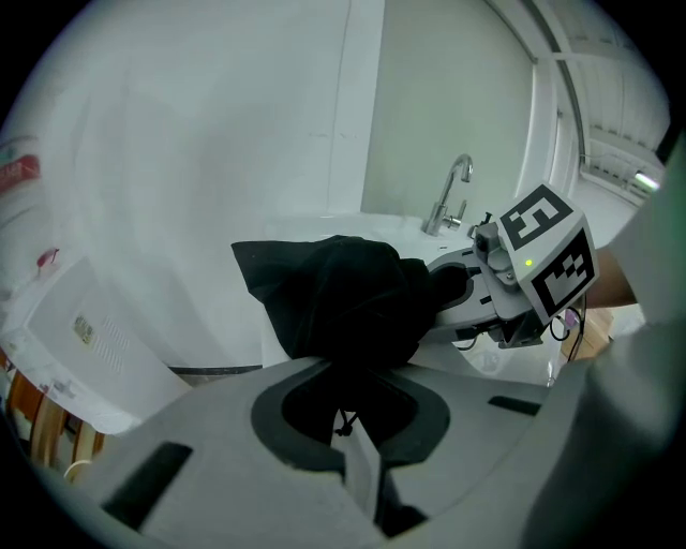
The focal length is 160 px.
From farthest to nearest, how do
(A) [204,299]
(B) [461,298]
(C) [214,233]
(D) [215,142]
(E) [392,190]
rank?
(E) [392,190], (A) [204,299], (C) [214,233], (D) [215,142], (B) [461,298]

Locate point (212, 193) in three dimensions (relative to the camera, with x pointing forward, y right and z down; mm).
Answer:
(294, -299, -184)

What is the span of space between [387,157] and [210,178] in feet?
1.753

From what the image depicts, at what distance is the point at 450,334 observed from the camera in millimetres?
125

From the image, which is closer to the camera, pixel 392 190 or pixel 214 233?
pixel 214 233

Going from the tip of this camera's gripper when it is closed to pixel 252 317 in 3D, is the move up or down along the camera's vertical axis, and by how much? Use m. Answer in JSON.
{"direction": "down", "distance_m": 0.108}

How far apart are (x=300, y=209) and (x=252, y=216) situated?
0.396ft

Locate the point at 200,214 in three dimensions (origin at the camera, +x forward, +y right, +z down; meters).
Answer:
(0.307, -0.341, -0.141)

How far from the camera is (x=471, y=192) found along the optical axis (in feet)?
2.251

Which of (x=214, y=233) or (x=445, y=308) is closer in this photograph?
(x=445, y=308)

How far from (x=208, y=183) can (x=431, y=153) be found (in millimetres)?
755

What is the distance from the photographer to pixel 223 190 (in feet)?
0.984

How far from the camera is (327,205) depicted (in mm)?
401

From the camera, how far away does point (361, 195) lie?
1.356ft

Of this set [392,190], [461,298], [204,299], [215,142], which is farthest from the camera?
[392,190]

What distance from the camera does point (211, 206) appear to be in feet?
1.011

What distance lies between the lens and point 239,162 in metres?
0.281

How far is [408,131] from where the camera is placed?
17.52 inches

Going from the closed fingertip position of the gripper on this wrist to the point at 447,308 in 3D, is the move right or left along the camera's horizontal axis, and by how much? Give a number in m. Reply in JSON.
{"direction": "right", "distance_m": 0.088}

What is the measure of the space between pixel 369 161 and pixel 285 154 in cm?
29.5

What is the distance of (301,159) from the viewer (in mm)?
322

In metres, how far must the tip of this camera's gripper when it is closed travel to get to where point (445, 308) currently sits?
0.092

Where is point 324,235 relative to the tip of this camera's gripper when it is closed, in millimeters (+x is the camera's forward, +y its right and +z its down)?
(288, -52, -148)

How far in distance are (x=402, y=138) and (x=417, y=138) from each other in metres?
0.072

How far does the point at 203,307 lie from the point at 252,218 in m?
0.356

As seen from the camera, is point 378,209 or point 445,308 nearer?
point 445,308

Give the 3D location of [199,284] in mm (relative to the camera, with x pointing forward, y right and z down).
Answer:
(396, -427, 36)
